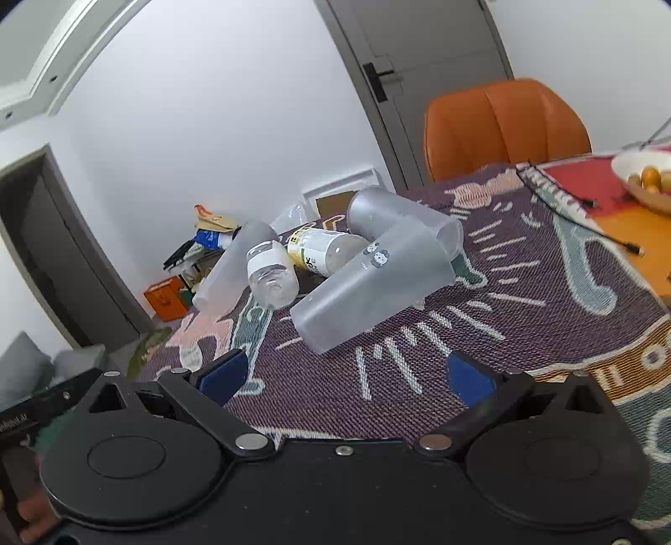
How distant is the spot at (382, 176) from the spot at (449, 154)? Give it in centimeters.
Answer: Approximately 104.2 centimeters.
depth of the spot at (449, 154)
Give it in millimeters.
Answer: Looks like 689 millimeters.
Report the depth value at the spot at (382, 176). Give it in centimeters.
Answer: About 169.4 centimeters from the camera.
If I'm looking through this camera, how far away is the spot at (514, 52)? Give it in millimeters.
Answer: It's roughly 1070 millimeters from the lens.
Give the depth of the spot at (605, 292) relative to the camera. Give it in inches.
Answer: It's roughly 7.8 inches from the lens.
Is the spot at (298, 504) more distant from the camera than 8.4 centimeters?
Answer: no
